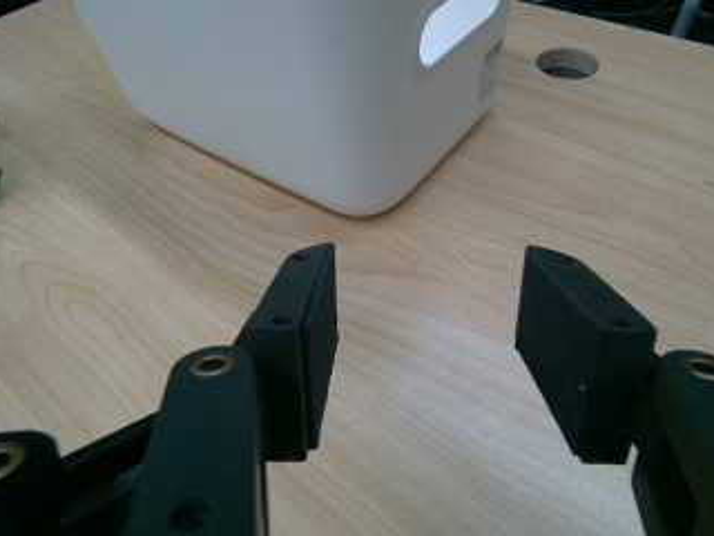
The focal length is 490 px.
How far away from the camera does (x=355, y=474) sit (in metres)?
0.205

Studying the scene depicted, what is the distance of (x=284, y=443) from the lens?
79 millimetres

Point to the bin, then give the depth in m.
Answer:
(297,90), 0.232 m

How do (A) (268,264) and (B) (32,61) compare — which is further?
(B) (32,61)

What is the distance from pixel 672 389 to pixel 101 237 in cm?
32.2

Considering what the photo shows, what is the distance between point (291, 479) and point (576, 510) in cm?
11.7

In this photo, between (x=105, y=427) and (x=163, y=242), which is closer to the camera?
(x=105, y=427)

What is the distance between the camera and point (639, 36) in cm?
39.9

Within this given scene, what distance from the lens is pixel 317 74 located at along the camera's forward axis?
0.217m

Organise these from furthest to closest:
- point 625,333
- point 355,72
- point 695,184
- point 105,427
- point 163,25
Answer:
point 695,184
point 163,25
point 105,427
point 355,72
point 625,333

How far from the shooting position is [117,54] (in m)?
0.322

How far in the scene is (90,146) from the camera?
37.6 cm

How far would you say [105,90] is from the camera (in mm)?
428

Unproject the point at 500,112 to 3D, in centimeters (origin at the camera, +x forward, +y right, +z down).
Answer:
(35.1, 10.7, -11.5)

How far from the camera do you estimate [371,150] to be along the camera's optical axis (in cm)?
24.6

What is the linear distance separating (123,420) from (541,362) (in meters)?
0.209

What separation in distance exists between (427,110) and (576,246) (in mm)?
113

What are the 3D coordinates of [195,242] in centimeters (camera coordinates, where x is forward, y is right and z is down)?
(30.0, -9.7, -1.6)
